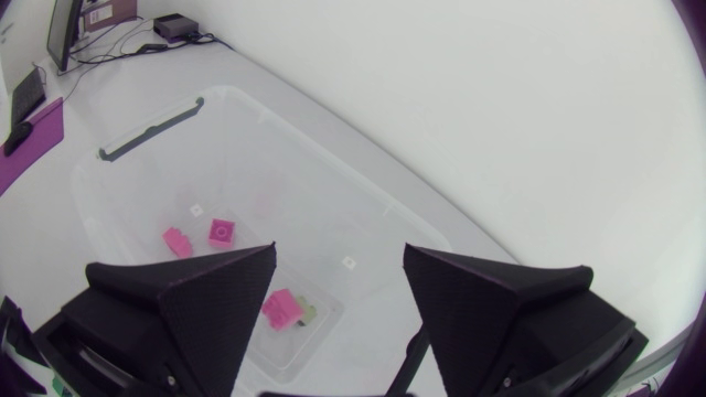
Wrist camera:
Input: Tell me the distance from the viewpoint to the spot at pixel (x=413, y=74). (Unit: millimeters) Number only.
Output: 427
Input: Tell me the distance from the viewpoint to the spot at pixel (x=259, y=67). (Unit: millimeters) Number only.
Output: 619
Input: Tell me the distance from the viewpoint to the spot at pixel (x=209, y=226). (Unit: millimeters) Number only.
Output: 307
Input: Tell me the distance from the viewpoint to the spot at pixel (x=436, y=194). (Unit: millimeters) Number only.
Output: 501
Input: Tell me the distance from the viewpoint to the spot at pixel (x=539, y=120). (Unit: millimeters) Number only.
Output: 323
Input: Tell me the distance from the viewpoint to the spot at pixel (x=477, y=116). (Unit: millimeters) Number only.
Output: 396
Input: What's the camera's distance to the spot at pixel (x=376, y=368)? (Unit: millimeters) Number only.
Output: 253
Input: how far the spot at pixel (x=539, y=120) from the spot at pixel (x=477, y=116)
(Unit: millimeters) Number only.
Output: 121
